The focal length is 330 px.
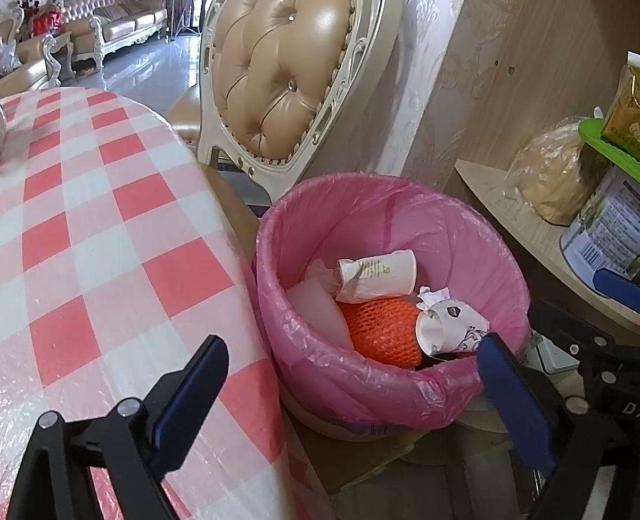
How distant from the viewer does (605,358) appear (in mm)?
97

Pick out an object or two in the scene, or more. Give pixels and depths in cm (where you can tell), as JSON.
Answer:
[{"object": "padded chair", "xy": [290, 75], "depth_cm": 47.2}, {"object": "crumpled paper cup", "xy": [377, 272], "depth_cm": 34.3}, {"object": "orange foam net", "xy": [382, 331]}, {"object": "pink bag", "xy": [382, 395], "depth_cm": 17.4}, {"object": "red-and-white checked cloth", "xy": [61, 230]}]

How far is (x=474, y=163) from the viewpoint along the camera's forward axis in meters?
0.38

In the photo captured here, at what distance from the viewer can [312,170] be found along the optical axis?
1.718ft

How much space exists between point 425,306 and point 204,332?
24.1 cm

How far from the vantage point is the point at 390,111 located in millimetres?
482

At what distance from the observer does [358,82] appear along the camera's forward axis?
15.52 inches

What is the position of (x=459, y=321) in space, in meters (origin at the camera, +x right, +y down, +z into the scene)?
(0.124, 0.056, 0.271)

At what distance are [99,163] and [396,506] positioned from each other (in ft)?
3.02

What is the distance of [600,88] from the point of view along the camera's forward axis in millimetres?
257

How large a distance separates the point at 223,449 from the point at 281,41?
54.2 centimetres

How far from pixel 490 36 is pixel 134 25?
14.950 ft

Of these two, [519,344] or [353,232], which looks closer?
[519,344]

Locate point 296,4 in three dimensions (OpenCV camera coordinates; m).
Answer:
(-0.051, -0.424, 0.426)

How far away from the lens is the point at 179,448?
0.07m

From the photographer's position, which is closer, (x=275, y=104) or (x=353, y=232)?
(x=353, y=232)

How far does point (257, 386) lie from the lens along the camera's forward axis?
0.19 metres

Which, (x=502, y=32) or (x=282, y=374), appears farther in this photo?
(x=502, y=32)
